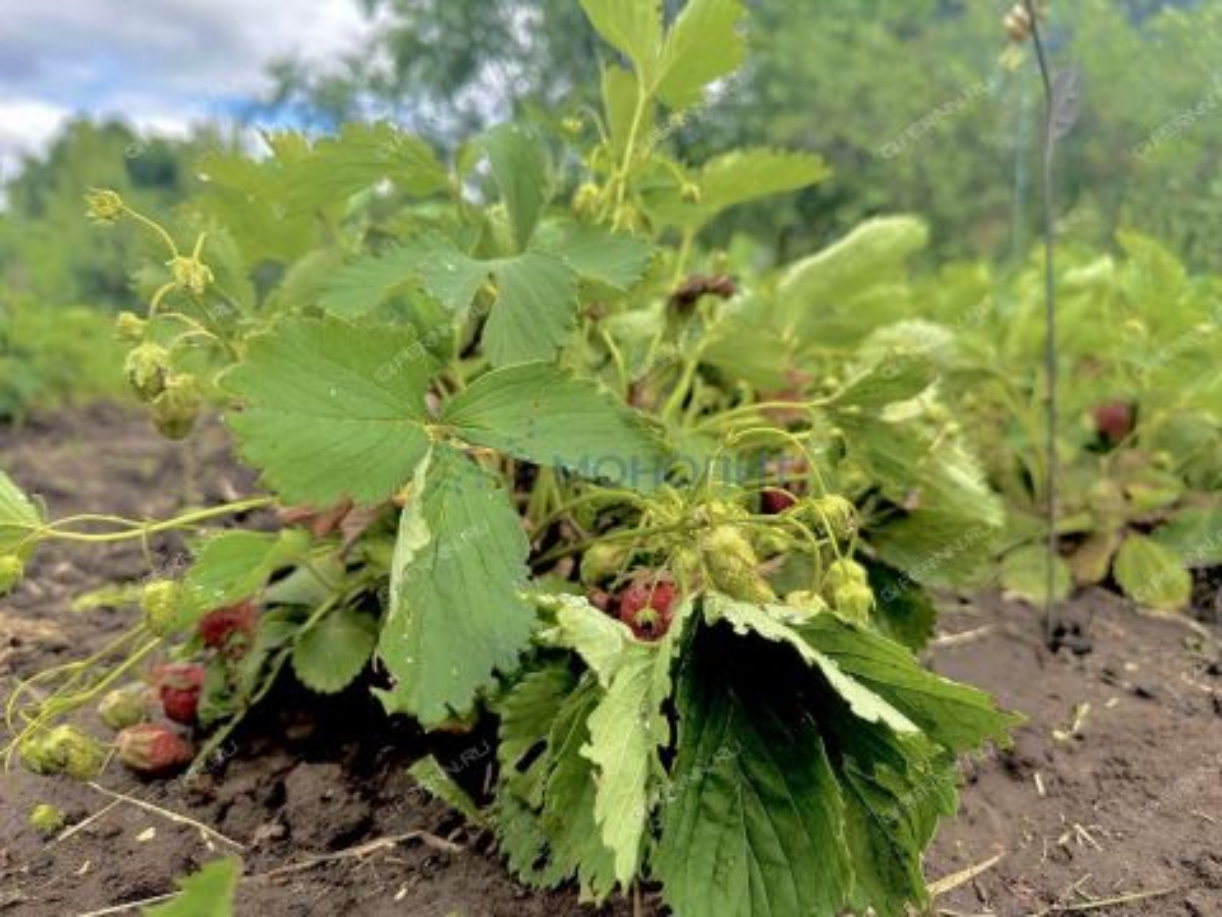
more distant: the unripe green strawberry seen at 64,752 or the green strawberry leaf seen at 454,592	unripe green strawberry
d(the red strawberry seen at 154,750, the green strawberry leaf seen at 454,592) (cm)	17.7
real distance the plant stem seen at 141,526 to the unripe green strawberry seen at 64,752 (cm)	7.6
